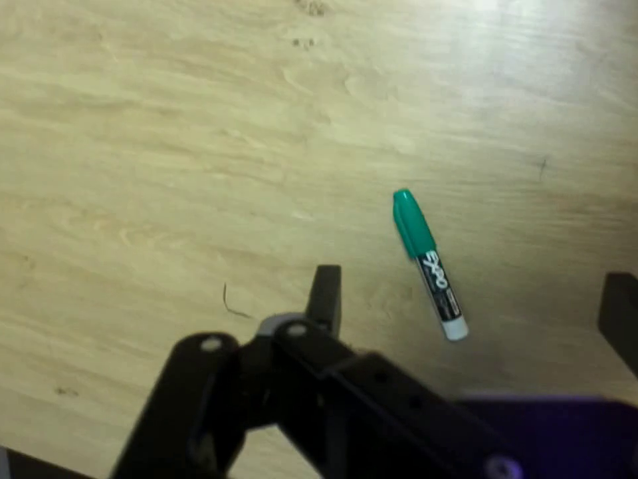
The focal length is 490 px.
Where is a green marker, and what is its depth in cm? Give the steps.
Pixel: (439, 283)
Opposite edges: (397, 190), (458, 340)
Apparent span = √((458 - 397)² + (340 - 190)²) = 162 px
True span ≈ 12.9 cm
Distance = focal length × true span / apparent span = 490 × 12.9 / 162 = 39.0 cm
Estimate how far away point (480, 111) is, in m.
0.346
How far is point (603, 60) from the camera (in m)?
0.319
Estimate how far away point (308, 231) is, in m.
0.405
